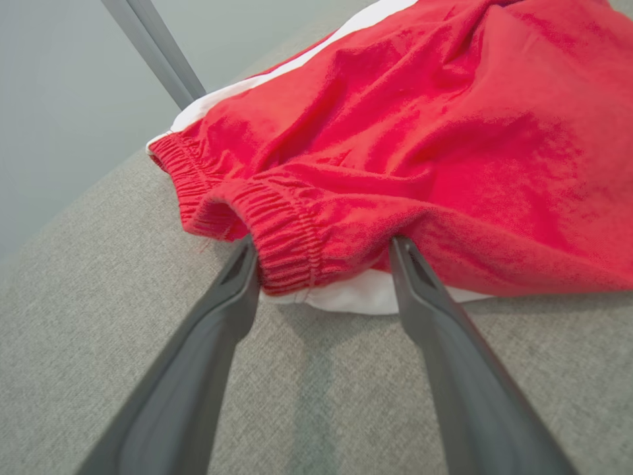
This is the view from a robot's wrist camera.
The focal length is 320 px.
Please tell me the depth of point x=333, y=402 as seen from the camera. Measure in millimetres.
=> 114 millimetres.
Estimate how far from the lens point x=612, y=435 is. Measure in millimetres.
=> 92 millimetres.
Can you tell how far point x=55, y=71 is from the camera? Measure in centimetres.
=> 43 centimetres.
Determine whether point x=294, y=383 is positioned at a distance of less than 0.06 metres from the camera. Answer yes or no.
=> No.
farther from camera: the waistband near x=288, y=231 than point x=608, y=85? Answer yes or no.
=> No.
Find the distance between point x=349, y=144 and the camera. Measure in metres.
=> 0.17 metres.
